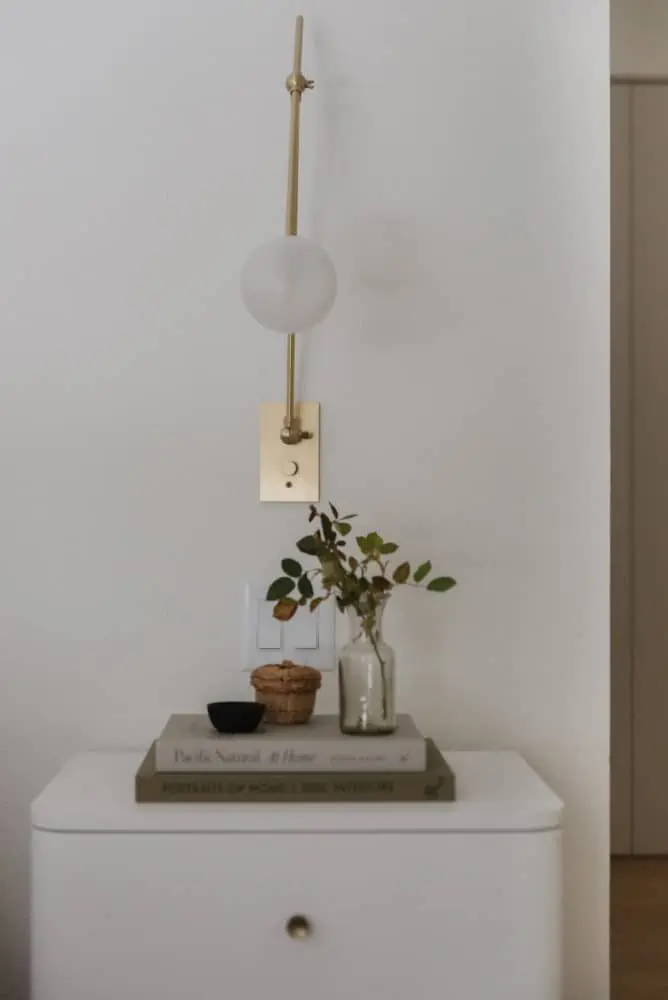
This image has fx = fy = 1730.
Prompt: the sconce mounting plate at (289, 458), width
I need it in cm. No need to be exact. Say it as you would aloud.
Response: Seven centimetres.

Prompt: Planning a pinch grasp on the glass vase at (366, 677): how wide is it? I need it in cm. No need to be exact. Say it as you would aloud.
Response: Six centimetres.

Prompt: What is the maximum extent of the sconce mounting plate at (289, 458)? I need it in cm. No need to be exact. Say it as you would aloud.
Response: Twelve centimetres.

Prompt: Teleop here, how wide is the brass rod of sconce at (293, 218) so I can set the jaws? I need it in cm. No need to be exact. Say it as you would aloud.
Response: One centimetre.

Prompt: Going by actual dimensions, which is the bigger object here, the brass rod of sconce at (293, 218) or the white light switch plate at (288, 635)?
Response: The brass rod of sconce.

